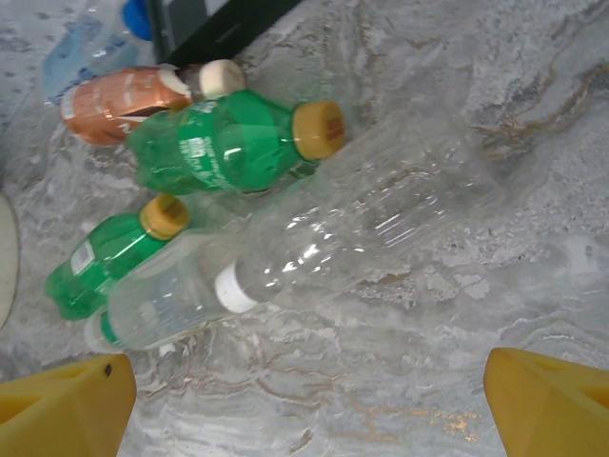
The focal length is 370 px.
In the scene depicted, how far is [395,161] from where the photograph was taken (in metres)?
0.150

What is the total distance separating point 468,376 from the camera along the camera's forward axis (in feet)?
0.606

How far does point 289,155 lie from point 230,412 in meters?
0.193

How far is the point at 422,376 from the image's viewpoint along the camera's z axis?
19.8 cm

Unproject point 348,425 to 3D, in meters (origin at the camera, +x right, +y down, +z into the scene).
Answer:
(0.026, 0.117, 0.219)

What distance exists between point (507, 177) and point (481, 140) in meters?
0.024

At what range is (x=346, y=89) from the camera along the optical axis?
0.764ft

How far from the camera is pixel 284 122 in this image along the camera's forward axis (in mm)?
204

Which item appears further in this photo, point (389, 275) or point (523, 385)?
point (389, 275)

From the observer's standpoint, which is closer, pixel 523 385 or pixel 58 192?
pixel 523 385

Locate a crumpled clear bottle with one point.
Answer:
(381, 210)

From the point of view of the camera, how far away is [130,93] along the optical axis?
28.0 cm

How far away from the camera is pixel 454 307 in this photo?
190 mm

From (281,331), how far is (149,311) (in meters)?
0.088

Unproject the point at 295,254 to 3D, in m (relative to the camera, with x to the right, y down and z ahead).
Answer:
(-0.005, 0.012, 0.177)

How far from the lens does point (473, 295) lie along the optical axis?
0.186 meters

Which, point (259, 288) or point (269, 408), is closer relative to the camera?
point (259, 288)

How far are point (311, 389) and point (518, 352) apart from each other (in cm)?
17.3
